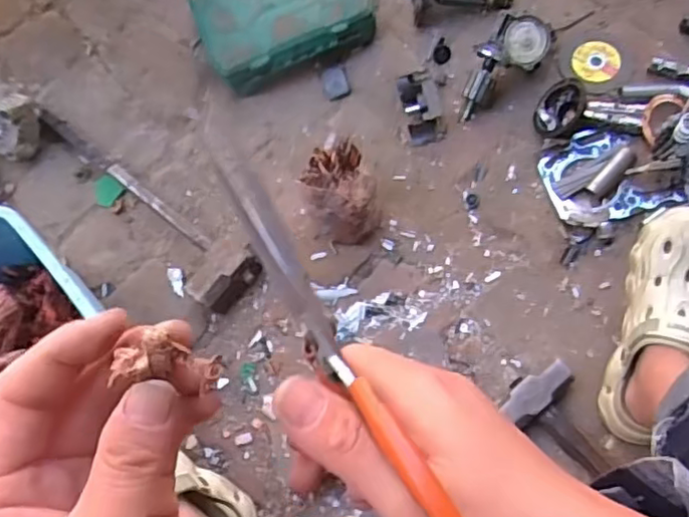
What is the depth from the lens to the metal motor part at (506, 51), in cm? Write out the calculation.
Edge pixels: (548, 23), (460, 120)
Actual size across the line of sight ~ 16.9 cm
Size in pixels = sqrt((548 - 460)**2 + (120 - 23)**2) = 131 px
Focal length ~ 650 px
Distance = focal length * actual size / size in pixels = 650 * 16.9 / 131 = 83.9 cm
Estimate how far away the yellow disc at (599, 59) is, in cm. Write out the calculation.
Edge pixels: (569, 62), (621, 62)
Actual size across the line of sight ~ 6.9 cm
Size in pixels = 621 - 569 = 52 px
Distance = focal length * actual size / size in pixels = 650 * 6.9 / 52 = 86.2 cm
